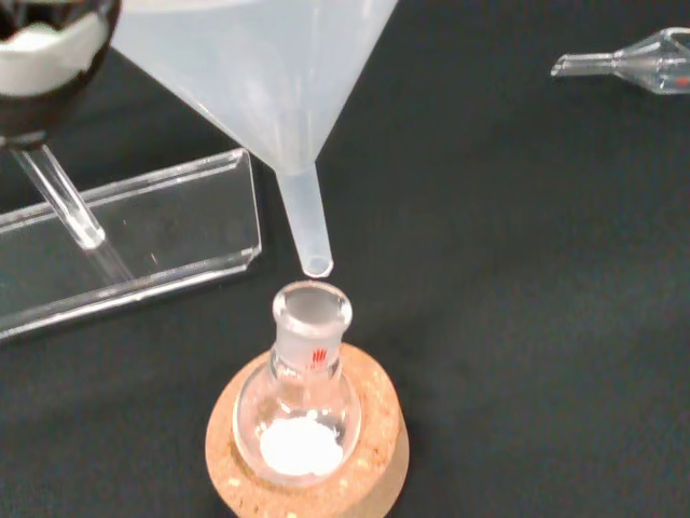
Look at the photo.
Report the depth value at the round-bottom flask at 302,405. Report lengths in inches. Digits only.

9.3

Report the depth value at pixel 28,206. Report lengths in inches. Digits only.

17.2

Report the depth value at pixel 356,276. Report lengths in inches. Digits only.

13.5

Report the depth value at pixel 577,389. Report lengths in inches. Digits only.

10.9

Report the depth value at pixel 602,196. Report lengths in inches. Digits only.

13.6

